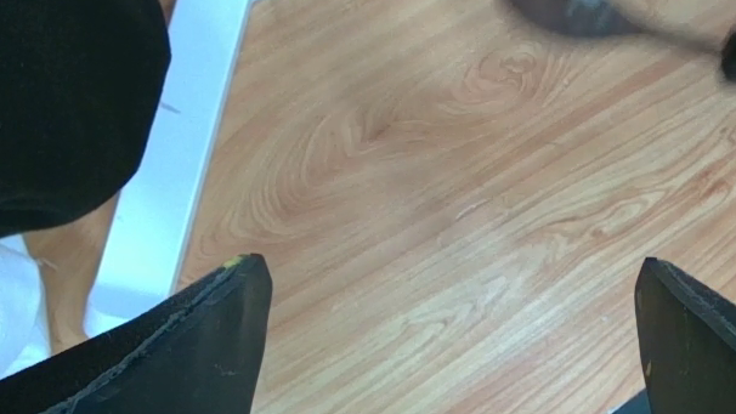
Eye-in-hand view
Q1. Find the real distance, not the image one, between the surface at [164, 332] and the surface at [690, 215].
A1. The estimated distance from the surface at [690, 215] to the surface at [164, 332] is 339 mm.

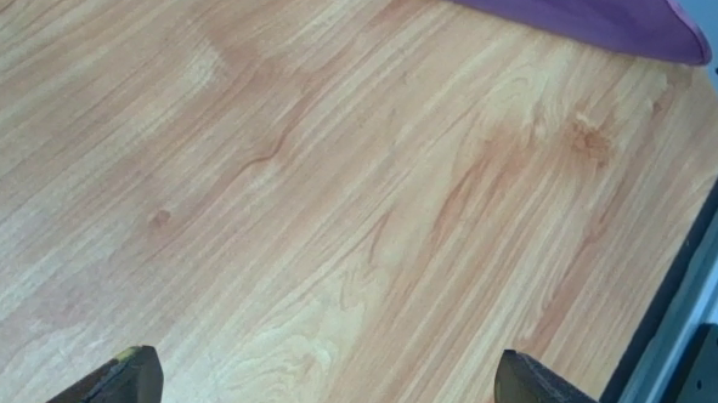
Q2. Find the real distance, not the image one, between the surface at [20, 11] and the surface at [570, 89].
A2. The estimated distance from the surface at [570, 89] to the surface at [20, 11] is 319 mm.

